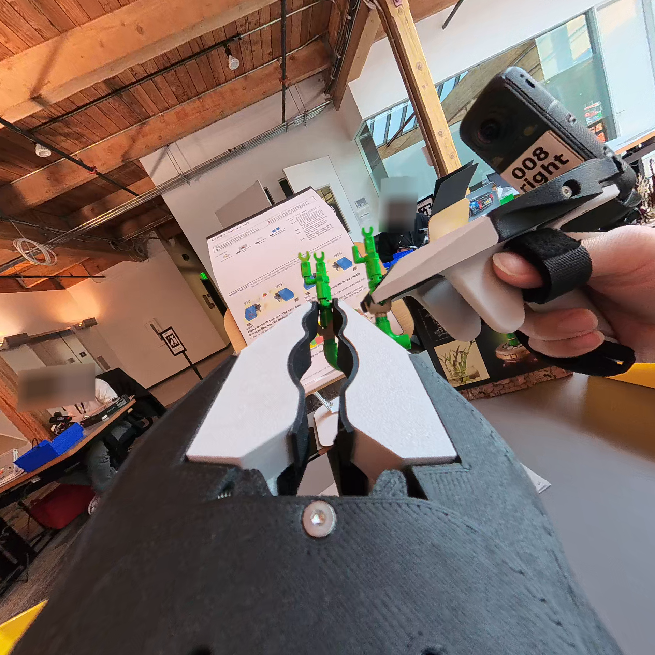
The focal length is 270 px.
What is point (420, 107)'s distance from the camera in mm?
2691

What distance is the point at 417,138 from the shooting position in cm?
395.8

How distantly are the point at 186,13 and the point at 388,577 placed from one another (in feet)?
11.86

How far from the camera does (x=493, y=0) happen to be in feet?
12.33

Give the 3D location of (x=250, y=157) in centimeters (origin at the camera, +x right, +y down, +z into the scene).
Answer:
(-118.2, -259.7, 420.5)

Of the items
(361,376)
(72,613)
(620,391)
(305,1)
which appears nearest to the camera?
(72,613)

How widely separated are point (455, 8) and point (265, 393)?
5.42m

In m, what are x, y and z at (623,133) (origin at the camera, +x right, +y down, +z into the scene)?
(4.705, -3.087, 4.374)

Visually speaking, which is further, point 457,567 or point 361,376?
point 361,376

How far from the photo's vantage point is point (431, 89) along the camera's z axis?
2622mm

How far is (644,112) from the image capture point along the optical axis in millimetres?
4400

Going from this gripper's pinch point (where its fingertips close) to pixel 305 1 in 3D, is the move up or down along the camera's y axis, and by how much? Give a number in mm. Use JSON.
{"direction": "up", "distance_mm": 3454}

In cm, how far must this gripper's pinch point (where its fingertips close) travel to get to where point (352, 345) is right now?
5.7

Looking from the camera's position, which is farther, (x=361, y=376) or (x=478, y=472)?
(x=361, y=376)

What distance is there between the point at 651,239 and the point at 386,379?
14.8 cm

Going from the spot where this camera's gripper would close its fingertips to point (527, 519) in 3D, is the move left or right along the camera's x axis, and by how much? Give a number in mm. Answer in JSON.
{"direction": "right", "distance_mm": 39}

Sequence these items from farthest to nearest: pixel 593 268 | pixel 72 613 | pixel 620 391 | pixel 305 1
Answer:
pixel 305 1
pixel 620 391
pixel 593 268
pixel 72 613

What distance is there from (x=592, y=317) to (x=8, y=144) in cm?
472.0

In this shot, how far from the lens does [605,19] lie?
4.04 meters

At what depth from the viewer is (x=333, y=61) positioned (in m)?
3.60

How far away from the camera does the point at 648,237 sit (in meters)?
0.13

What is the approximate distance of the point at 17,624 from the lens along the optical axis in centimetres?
37.5

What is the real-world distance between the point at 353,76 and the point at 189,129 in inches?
88.24

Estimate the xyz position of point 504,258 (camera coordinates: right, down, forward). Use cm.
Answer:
(8.7, -3.4, 13.5)

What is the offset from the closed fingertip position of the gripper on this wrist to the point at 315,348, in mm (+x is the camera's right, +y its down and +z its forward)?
(-23, 56, 383)

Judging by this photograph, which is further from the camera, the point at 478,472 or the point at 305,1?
the point at 305,1

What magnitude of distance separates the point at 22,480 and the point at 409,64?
14.280ft
